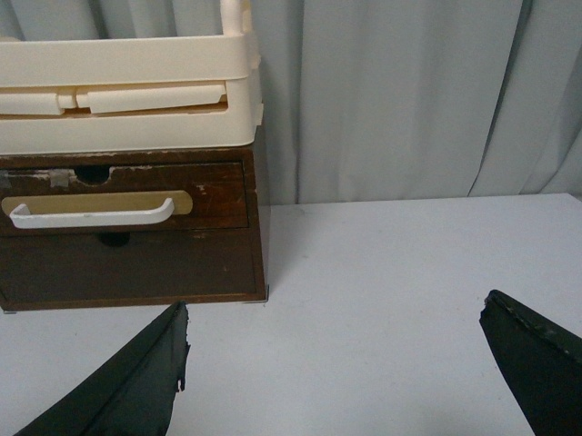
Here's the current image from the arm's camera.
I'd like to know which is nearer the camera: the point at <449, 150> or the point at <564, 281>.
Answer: the point at <564, 281>
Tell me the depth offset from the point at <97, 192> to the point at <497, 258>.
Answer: ~0.170 m
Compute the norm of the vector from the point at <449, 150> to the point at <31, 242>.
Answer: ~0.634 m
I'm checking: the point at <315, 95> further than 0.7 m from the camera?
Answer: nope
